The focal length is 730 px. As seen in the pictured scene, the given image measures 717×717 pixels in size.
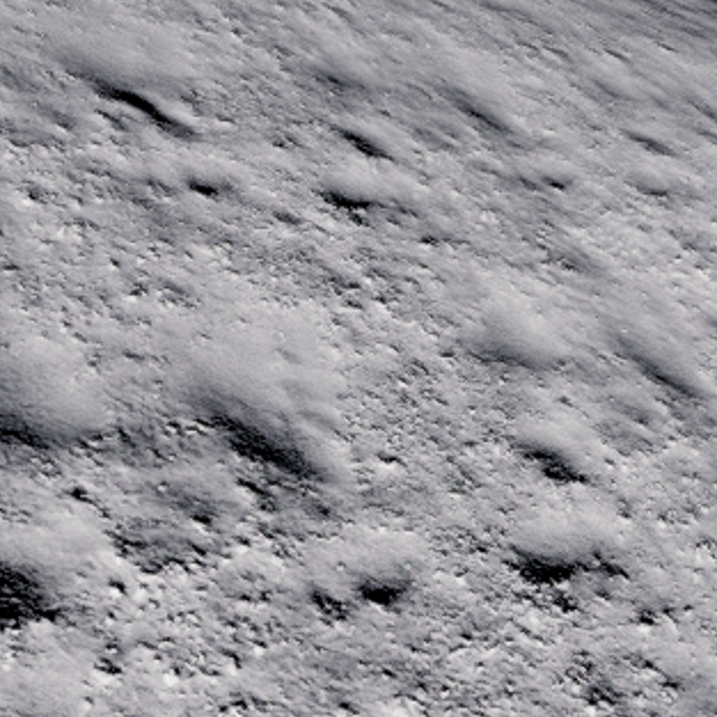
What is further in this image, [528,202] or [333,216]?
[528,202]

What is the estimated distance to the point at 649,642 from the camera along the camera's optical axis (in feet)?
17.0

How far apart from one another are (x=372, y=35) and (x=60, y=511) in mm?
7549

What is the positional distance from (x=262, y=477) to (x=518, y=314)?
3246mm

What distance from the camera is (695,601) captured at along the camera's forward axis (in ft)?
18.2

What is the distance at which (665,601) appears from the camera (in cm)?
548

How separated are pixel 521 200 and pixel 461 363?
2.77 meters

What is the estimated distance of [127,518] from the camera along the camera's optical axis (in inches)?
189

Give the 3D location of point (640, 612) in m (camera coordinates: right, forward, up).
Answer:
(2.21, 5.35, -1.99)

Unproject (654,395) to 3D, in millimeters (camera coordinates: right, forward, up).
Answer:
(2893, 7028, -389)

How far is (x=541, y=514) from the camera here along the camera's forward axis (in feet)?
18.8

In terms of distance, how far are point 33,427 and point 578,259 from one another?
5.68 m

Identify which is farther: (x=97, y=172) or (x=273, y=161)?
(x=273, y=161)

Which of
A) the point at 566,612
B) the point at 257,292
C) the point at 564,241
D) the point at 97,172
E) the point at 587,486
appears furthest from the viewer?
the point at 564,241

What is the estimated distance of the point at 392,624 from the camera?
4772mm

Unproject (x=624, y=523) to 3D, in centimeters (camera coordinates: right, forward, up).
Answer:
(224, 589, -140)

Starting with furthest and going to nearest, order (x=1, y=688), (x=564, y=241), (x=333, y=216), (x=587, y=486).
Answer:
1. (x=564, y=241)
2. (x=333, y=216)
3. (x=587, y=486)
4. (x=1, y=688)

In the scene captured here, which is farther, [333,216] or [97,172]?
[333,216]

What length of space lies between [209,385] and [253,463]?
0.74 m

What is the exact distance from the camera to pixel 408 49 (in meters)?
10.1

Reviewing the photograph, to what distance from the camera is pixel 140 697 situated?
160 inches

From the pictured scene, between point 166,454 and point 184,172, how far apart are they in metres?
3.08

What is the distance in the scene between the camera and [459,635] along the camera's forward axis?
4839mm
